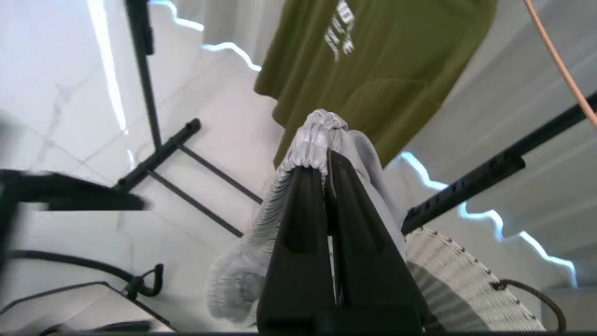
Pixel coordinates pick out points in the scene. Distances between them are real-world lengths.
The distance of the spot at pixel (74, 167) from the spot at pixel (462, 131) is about 1.372 meters.
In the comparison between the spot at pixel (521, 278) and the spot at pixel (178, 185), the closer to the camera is the spot at pixel (178, 185).
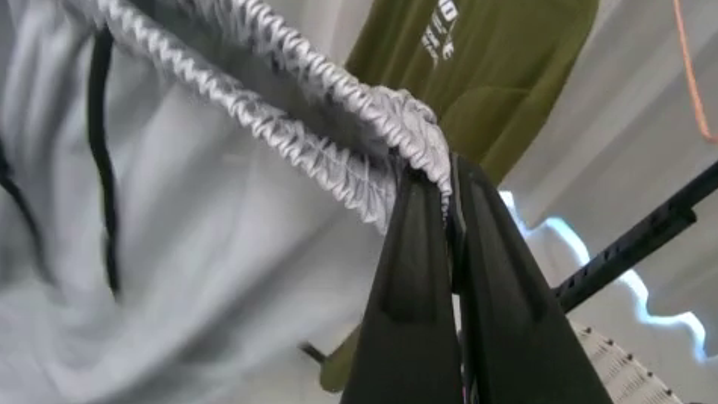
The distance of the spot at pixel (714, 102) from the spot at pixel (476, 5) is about 0.826 meters.
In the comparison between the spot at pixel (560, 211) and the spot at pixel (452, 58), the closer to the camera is the spot at pixel (452, 58).
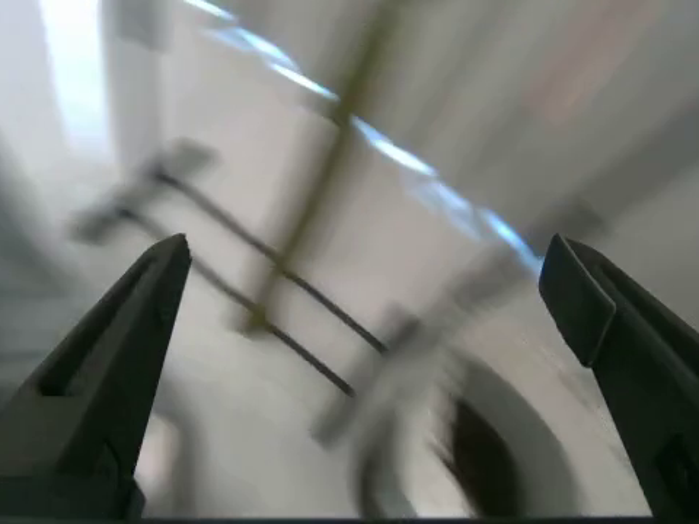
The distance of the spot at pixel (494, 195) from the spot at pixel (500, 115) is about 0.258 meters.
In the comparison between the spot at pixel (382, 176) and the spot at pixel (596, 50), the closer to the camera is the spot at pixel (596, 50).
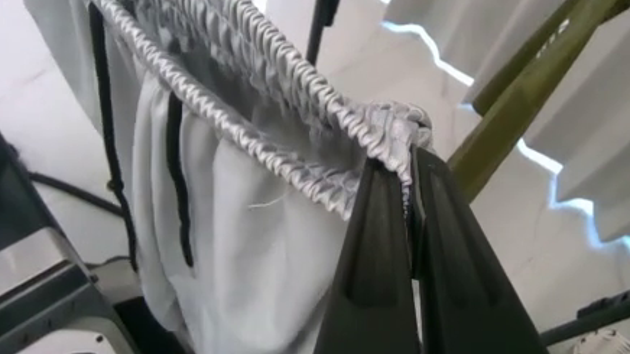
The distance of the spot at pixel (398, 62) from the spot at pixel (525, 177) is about 0.555 meters.
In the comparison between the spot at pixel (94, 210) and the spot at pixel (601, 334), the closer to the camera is the spot at pixel (601, 334).
